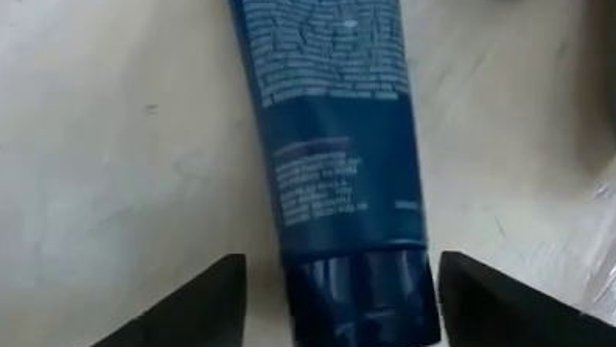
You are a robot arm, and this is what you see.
Question: does pixel <319, 293> exceed 0.05 meters in distance from the camera
Answer: yes

Question: Which is more close to camera, pixel <423, 7> or pixel <41, 210>?
Answer: pixel <41, 210>

Question: Depth check: which is nearer the camera, pixel <472, 189> or pixel <360, 268>?
Answer: pixel <360, 268>

Question: From where this photo was taken, how far away is pixel <602, 201> (m)? Number only.
Answer: 0.137

Question: What distance separates pixel <472, 189> from pixel <411, 126> (m)? Number only.
Answer: 0.034

Question: What is the distance between the camera and pixel <411, 126> (m)? Number only.
Answer: 0.104

Question: For the log: distance between pixel <319, 293> and pixel <360, 268> (m)? Number only.
Answer: 0.008

